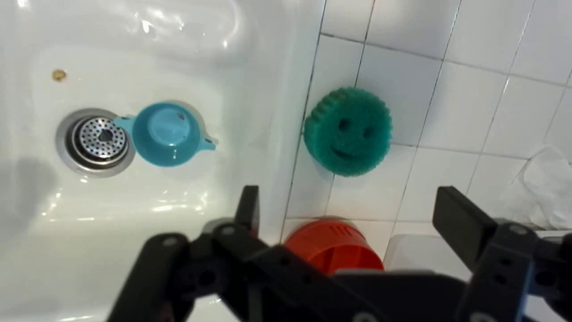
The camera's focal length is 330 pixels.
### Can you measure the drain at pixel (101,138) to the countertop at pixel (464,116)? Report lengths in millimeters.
I get 531 millimeters.

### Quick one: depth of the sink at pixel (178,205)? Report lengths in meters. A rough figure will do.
0.58 meters, roughly.

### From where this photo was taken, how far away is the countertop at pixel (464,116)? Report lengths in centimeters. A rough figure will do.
Close to 43 centimeters.

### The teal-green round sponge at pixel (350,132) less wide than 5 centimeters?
No

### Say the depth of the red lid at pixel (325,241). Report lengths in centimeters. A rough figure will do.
37 centimeters.

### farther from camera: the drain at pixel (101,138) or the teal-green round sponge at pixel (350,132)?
The drain is further.

